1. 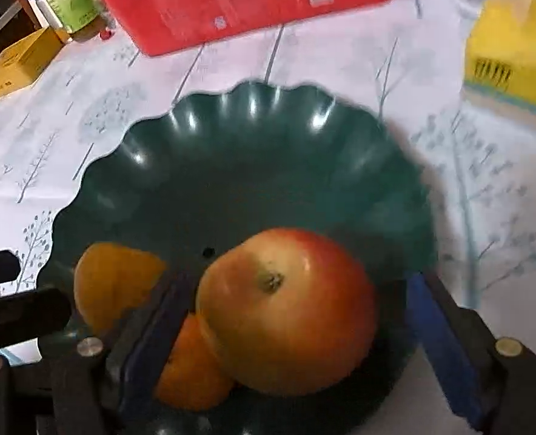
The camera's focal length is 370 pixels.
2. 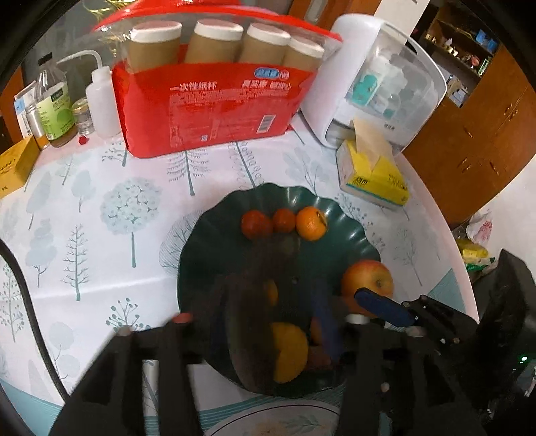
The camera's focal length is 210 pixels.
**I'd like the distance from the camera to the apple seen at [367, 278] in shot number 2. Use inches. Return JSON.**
{"answer_in": 7.3}

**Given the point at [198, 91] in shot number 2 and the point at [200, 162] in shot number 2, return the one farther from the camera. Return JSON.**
{"answer": "point at [200, 162] in shot number 2"}

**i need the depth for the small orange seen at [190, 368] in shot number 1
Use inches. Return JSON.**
{"answer_in": 5.7}

